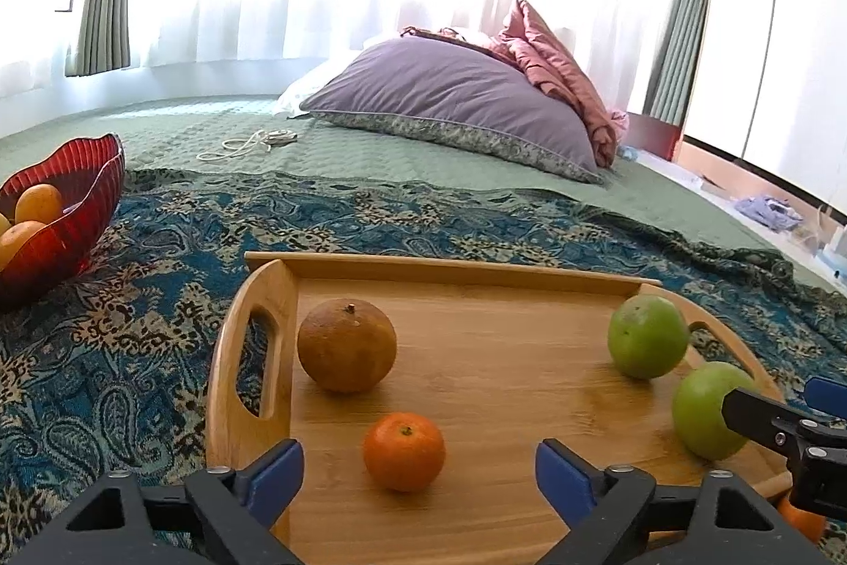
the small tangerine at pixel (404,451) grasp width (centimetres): 4
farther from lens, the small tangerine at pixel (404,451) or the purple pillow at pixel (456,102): purple pillow
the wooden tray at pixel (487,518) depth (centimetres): 19
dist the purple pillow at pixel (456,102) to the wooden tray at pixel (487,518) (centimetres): 89
